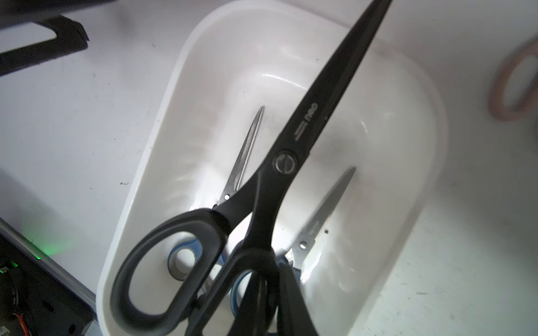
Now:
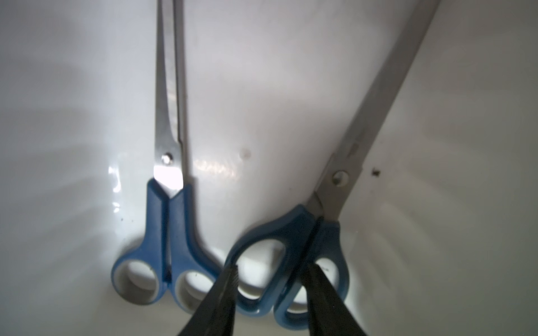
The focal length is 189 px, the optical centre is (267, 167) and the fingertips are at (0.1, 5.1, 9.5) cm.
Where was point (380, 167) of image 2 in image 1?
[328, 229]
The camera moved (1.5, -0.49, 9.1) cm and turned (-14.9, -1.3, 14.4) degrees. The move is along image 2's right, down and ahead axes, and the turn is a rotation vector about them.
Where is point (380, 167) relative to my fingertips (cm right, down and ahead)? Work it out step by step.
In image 1: (328, 229)
Lens distortion: small
Without the rotation = (328, 229) rotated by (14.9, 1.3, -14.4) degrees = (337, 162)
Shift in x = 337 - 380 = -43 px
Pixels from centre = 337 - 267 = 70 px
Depth = (focal length * move right - pixels from centre * move ahead) / shift = (189 * 1.5 - 70 * 9.1) / (-43) = (283.5 - 637) / (-43) = -353.5 / (-43) = 8.2 cm
Right of the camera = (x - centre x) * depth / focal length = (380 - 267) * 8.2 / 189 = 4.9 cm
Down from the camera = (y - centre y) * depth / focal length = (167 - 167) * 8.2 / 189 = 0.0 cm
From the fingertips = (right, down, depth) - fingertips = (4.9, 0.0, 8.2) - (0.1, 5.1, 9.5) = (4.8, -5.1, -1.3) cm
Would the fingertips close on that exact spot? no
